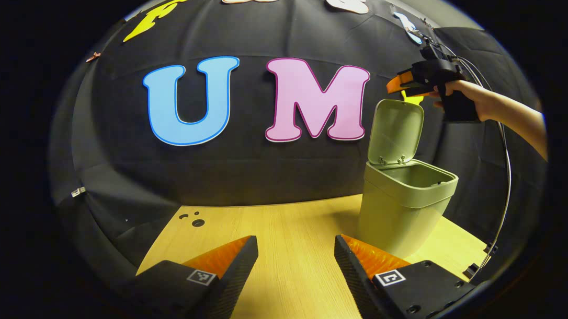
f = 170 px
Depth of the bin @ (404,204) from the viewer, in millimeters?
Around 253 millimeters
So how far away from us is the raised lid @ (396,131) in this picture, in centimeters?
Around 37.5 centimeters
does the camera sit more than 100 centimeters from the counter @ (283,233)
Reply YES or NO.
NO
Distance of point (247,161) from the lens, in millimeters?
Around 548 millimeters
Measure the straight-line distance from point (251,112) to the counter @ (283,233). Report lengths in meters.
Around 0.454 meters
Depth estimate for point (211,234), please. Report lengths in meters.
Around 0.498 meters
